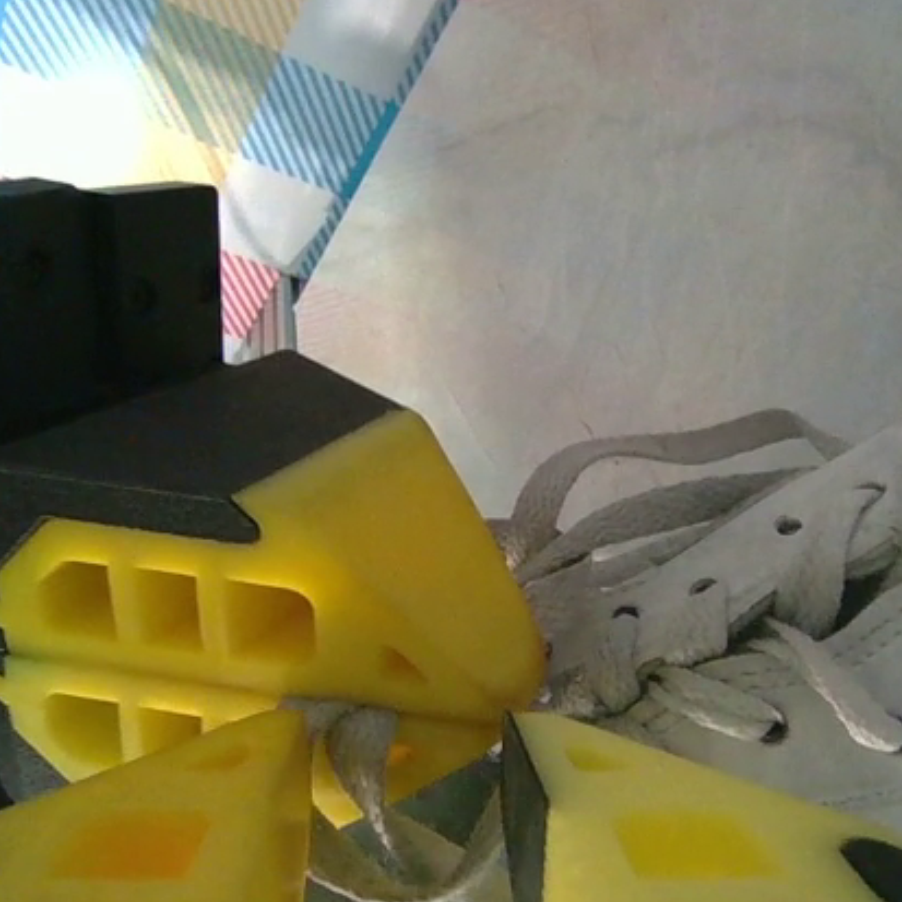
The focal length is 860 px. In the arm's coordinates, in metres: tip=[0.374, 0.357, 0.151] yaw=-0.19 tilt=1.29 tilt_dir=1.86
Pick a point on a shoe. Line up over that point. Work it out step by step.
Shoe: pixel (863, 632)
Spot straight below the gripper: (479, 766)
Error right in the image ~ 0.025 m
Error up in the image ~ 0.016 m
Image right, in the arm's axes = (cos(yaw), sin(yaw)) = (cos(-0.19), sin(-0.19)) = (0.982, -0.189)
Image up, in the arm's axes = (-sin(yaw), cos(yaw)) = (0.189, 0.982)
Move = error right * image right + error up * image up = 0.025 * (0.982, -0.189) + 0.016 * (0.189, 0.982) = (0.028, 0.011) m
New position = tip + move = (0.374, 0.357) + (0.028, 0.011) = (0.402, 0.368) m
Length of the move = sqrt(0.028**2 + 0.011**2) = 0.030 m
Already lined up (within 0.02 m)? 0.030 >= 0.02, so no
